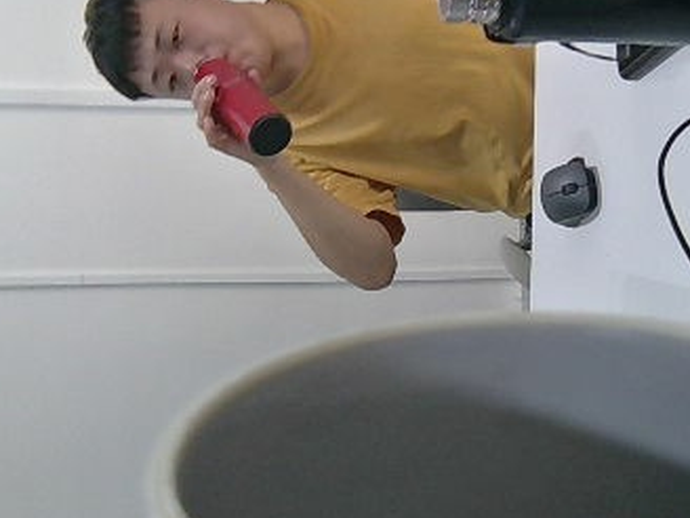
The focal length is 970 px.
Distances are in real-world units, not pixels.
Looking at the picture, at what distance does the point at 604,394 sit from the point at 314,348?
0.137ft

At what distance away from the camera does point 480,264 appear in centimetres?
245.8

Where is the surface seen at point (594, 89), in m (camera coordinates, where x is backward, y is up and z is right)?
(-0.993, 0.177, 0.259)

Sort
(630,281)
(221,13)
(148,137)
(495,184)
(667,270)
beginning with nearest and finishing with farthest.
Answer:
(667,270) → (630,281) → (221,13) → (495,184) → (148,137)

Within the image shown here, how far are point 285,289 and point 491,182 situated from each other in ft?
3.255

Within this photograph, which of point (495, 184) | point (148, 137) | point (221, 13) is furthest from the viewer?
point (148, 137)

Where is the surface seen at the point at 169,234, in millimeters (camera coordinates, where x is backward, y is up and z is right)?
(-2358, 58, -413)

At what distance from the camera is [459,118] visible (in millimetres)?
1452

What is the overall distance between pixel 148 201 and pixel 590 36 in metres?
1.772

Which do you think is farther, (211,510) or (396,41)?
(396,41)

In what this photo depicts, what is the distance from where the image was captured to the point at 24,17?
2.272m

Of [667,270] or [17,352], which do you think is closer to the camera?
[667,270]

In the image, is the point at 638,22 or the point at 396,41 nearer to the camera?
the point at 638,22

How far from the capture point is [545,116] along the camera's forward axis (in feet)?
3.765

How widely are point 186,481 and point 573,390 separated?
55mm

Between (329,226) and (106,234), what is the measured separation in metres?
1.055

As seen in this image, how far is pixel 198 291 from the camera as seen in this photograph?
93.64 inches

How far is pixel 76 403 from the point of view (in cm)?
236.4

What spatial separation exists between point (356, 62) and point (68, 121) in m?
1.091

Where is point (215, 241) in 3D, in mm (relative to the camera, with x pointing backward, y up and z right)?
(-2373, 43, -307)

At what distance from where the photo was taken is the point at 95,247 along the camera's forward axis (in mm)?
2338

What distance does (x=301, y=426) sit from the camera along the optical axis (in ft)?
0.439

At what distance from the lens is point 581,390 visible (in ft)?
0.450
